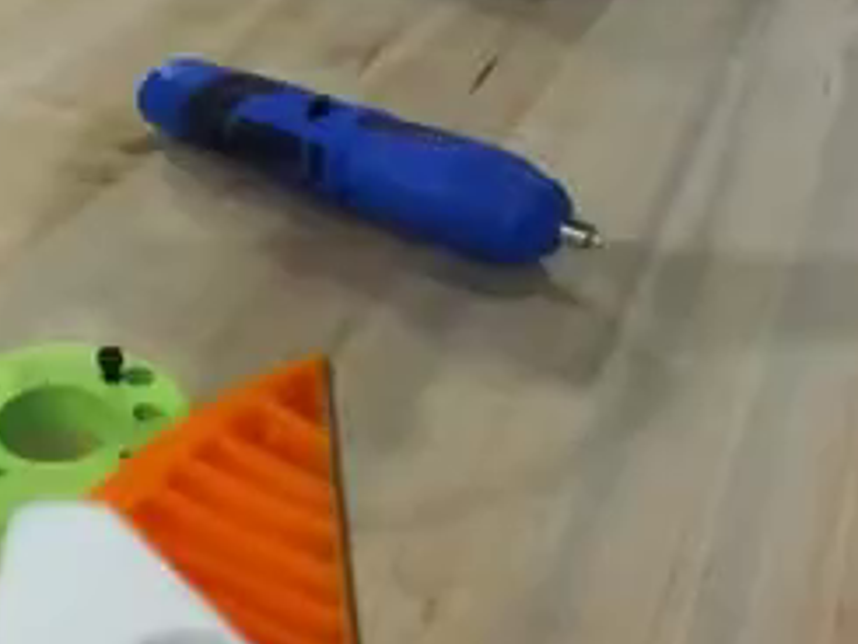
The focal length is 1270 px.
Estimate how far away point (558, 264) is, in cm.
54.0
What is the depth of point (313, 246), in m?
0.53
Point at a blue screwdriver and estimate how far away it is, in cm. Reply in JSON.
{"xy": [439, 187], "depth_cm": 51.5}
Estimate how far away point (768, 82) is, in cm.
71.5
